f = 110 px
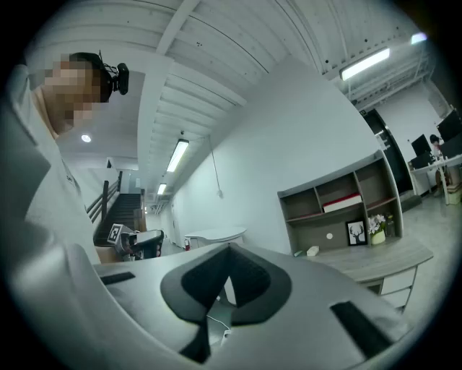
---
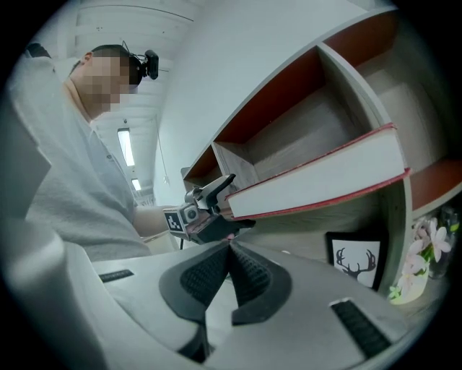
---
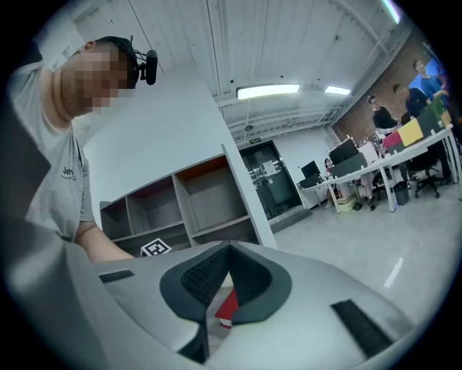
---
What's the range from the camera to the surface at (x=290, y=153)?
10.3 ft from the camera.
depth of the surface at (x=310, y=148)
Depth: 10.3 ft.
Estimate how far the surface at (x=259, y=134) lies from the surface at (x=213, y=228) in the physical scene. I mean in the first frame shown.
My estimate is 5.3 ft.
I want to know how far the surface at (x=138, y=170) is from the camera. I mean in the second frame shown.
It's 8.7 ft away.
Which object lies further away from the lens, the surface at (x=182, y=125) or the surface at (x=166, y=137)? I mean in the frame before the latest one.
Farther: the surface at (x=166, y=137)
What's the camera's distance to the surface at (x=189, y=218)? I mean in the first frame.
The surface at (x=189, y=218) sits about 8.8 ft away.
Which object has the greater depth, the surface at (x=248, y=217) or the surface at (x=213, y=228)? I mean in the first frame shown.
It would be the surface at (x=213, y=228).
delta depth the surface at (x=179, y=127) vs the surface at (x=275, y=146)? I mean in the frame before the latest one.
By about 1.5 ft.
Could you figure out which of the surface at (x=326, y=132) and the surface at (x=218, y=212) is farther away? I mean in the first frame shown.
Probably the surface at (x=218, y=212).
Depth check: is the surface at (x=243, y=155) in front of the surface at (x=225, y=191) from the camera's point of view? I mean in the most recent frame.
no
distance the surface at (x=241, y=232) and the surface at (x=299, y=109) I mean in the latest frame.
About 11.4 ft.
